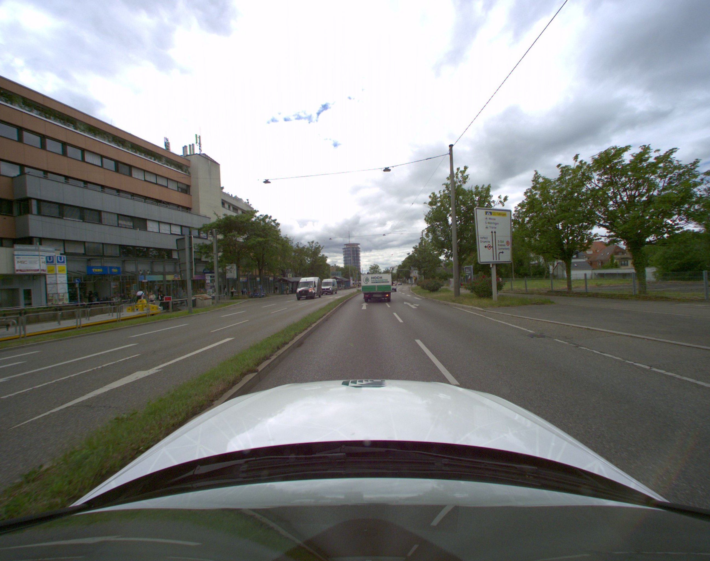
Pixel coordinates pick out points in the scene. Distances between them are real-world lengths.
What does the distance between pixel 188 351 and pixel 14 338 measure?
1023cm

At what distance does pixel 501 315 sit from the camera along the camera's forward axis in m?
10.7

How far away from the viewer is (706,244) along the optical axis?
88.8ft

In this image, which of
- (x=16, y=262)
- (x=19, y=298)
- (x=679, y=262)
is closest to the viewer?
(x=16, y=262)

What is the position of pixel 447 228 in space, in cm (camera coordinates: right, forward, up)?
(696, 2123, 398)

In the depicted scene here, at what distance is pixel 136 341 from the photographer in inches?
339

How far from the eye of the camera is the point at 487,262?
14367 mm

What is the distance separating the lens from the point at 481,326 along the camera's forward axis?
334 inches

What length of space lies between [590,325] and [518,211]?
1301 centimetres

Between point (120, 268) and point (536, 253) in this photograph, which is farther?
point (120, 268)

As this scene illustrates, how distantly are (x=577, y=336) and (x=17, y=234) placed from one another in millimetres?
44666

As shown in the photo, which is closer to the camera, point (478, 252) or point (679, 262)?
point (478, 252)

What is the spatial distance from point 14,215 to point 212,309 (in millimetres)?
25288

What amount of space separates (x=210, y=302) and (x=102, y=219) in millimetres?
19361

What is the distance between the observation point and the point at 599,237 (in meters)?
15.5

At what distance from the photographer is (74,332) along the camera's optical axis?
11.3m

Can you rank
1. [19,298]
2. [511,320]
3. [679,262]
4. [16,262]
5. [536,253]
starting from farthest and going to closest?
[679,262] → [19,298] → [16,262] → [536,253] → [511,320]

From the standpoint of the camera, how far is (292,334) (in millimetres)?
6824

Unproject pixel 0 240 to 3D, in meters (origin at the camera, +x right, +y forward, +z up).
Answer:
(-34.91, 25.77, 3.71)

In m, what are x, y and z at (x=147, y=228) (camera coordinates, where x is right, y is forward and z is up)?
(-29.21, 36.47, 6.80)

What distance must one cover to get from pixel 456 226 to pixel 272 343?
1682 cm

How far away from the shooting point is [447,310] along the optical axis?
13131mm

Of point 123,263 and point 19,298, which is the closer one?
point 19,298
